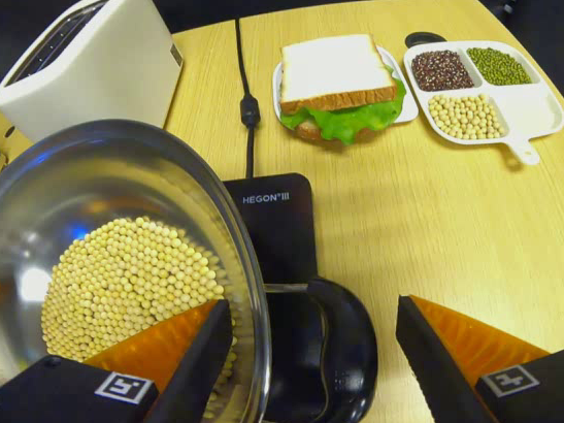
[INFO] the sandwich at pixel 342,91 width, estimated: 0.109 meters
